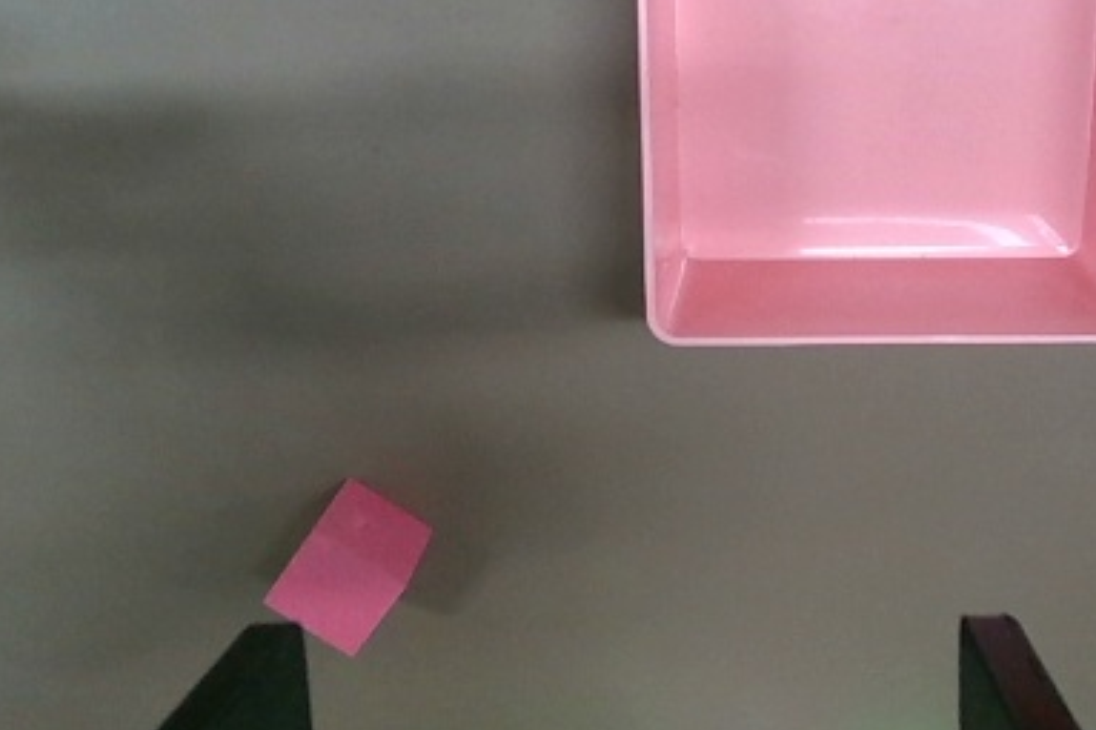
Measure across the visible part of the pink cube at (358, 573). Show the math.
True size ≈ 5.9 cm
Opposite edges: (309, 539), (396, 599)
Apparent size = √((396 − 309)² + (599 − 539)²) = 106 px
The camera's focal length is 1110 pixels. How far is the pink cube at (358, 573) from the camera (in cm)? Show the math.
Depth = focal length × true size / apparent size = 1110 × 5.9 / 106 = 61.8 cm
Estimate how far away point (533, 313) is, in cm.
62.5
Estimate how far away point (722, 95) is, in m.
0.588
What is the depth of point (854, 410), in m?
0.637
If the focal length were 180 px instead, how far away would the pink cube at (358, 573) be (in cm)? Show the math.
Depth = focal length × true size / apparent size = 180 × 5.9 / 106 = 10.0 cm
